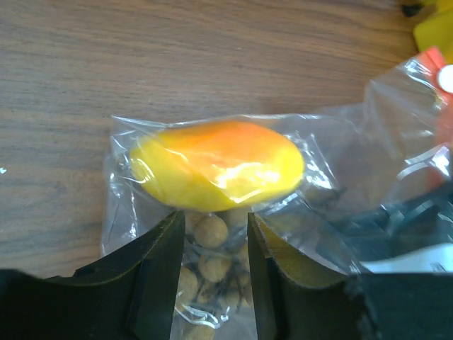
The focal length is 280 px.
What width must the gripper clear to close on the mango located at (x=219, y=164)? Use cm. about 5.7 centimetres
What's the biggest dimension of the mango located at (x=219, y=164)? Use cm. about 11.2 centimetres
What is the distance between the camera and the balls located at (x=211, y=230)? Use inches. about 8.1 inches
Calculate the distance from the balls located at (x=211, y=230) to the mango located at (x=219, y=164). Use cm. about 6.3 centimetres
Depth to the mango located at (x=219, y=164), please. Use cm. about 16.5 centimetres
